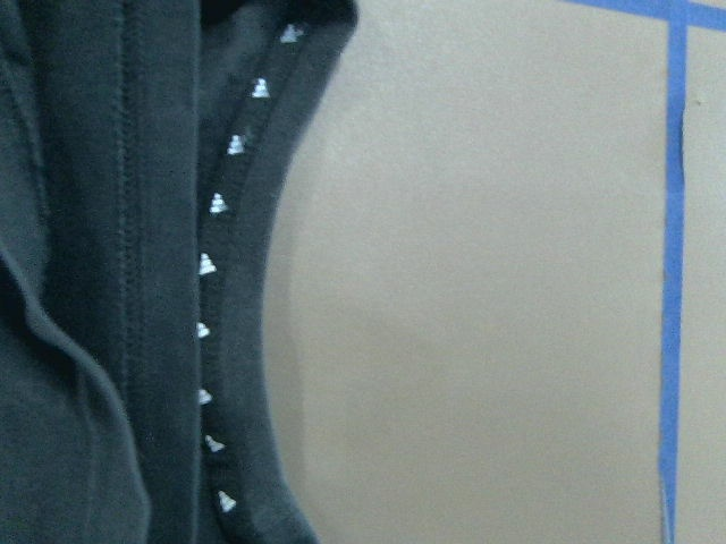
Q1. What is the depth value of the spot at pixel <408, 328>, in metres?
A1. I'd estimate 0.186m.

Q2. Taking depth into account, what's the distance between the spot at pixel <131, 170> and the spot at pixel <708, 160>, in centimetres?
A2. It comes to 22.8cm.

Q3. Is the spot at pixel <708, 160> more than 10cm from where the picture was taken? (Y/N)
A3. Y

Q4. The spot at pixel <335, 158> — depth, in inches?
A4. That's 7.0in.

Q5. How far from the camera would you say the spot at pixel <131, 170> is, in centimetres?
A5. 15.1cm, roughly.

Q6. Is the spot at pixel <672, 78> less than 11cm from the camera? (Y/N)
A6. N

